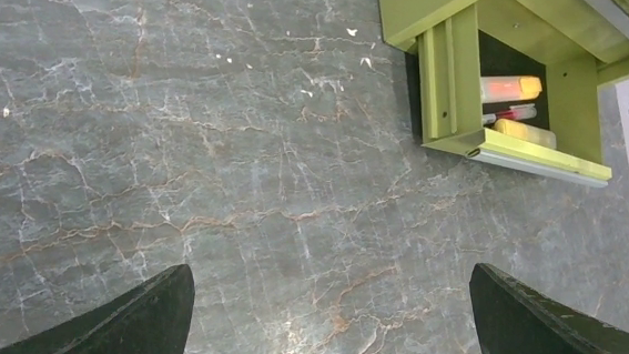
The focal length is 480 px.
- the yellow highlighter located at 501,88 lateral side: Right.
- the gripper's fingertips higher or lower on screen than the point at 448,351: Higher.
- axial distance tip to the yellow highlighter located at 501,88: 290 mm.
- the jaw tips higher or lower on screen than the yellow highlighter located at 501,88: Lower.
